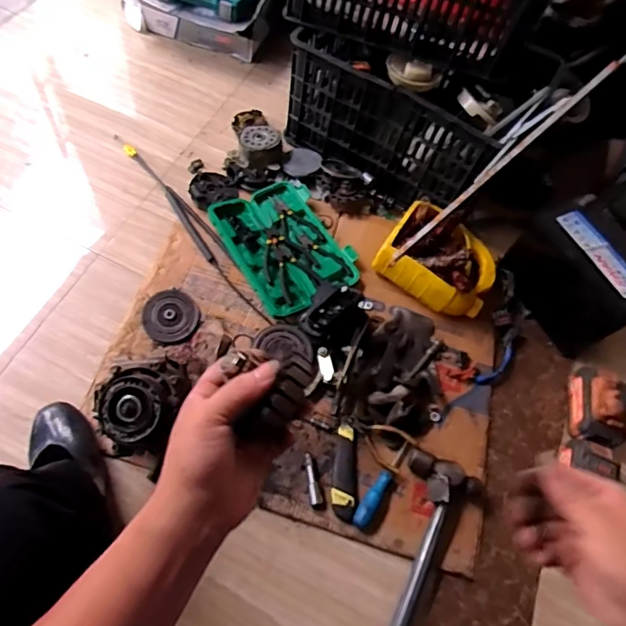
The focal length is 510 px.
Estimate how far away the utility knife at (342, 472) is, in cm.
85.3
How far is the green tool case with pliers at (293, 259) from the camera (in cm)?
106.4
